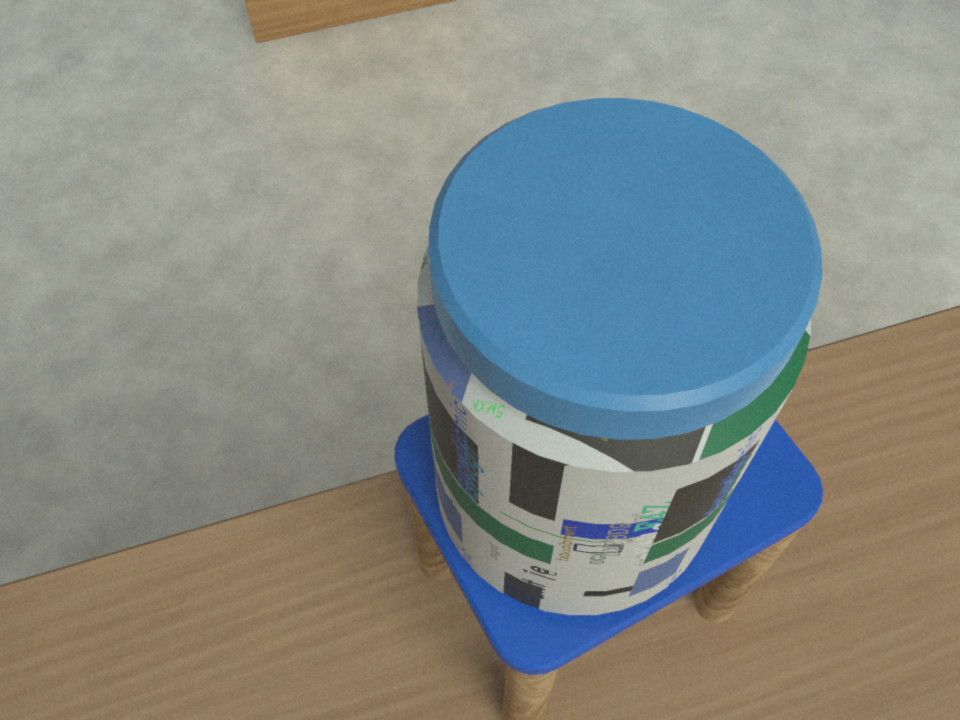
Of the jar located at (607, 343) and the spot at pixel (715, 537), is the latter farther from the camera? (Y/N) Y.
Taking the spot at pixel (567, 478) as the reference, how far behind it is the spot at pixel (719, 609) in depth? 18.0 centimeters.
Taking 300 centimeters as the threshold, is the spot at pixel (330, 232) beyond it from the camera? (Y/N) N.
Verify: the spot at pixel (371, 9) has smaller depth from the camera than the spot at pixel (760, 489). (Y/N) N.
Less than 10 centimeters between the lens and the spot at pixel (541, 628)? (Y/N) N.
